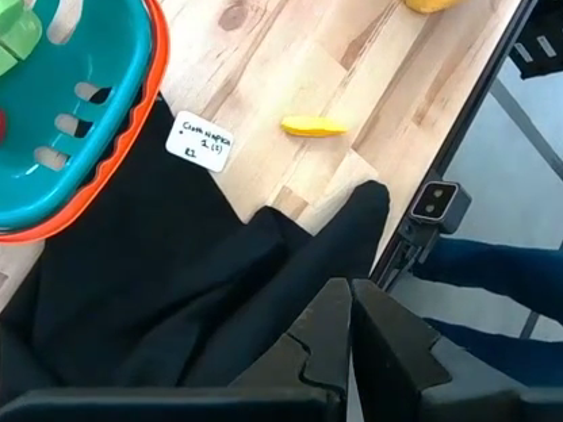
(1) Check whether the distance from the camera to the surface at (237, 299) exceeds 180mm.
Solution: Yes.
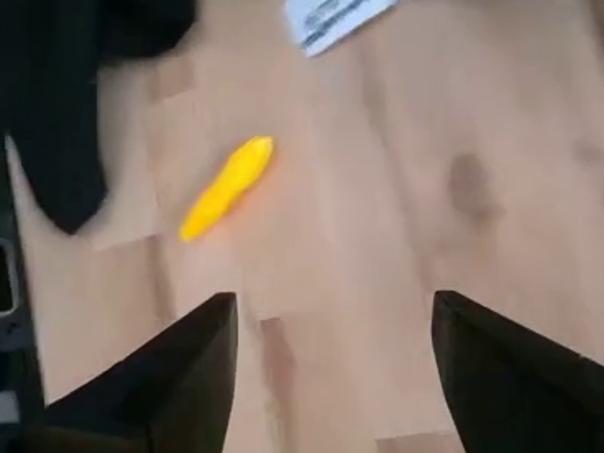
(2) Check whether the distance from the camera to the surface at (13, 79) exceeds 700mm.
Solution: No.
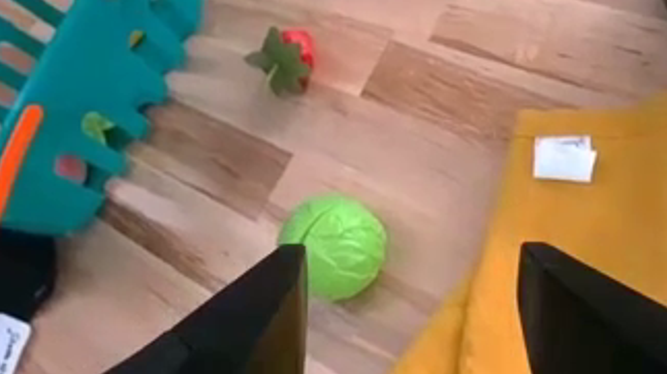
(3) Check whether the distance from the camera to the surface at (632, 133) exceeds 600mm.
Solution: No.
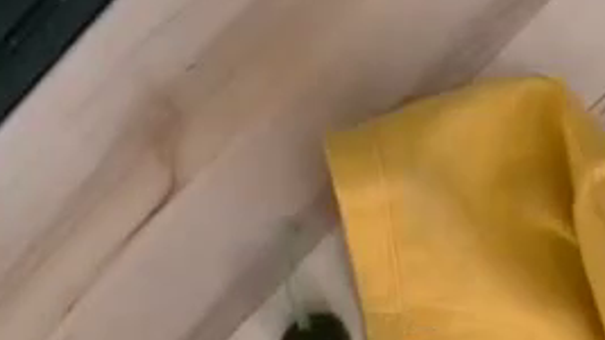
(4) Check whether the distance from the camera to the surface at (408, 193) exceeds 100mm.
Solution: Yes.
